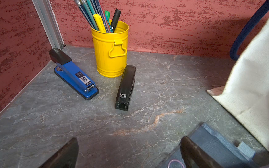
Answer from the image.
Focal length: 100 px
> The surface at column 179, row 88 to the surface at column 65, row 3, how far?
Approximately 44.3 cm.
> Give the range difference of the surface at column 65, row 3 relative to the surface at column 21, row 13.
Looks like 6.3 cm.
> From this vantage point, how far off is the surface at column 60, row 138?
About 17.3 cm.
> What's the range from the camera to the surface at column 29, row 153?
Around 15.3 cm.
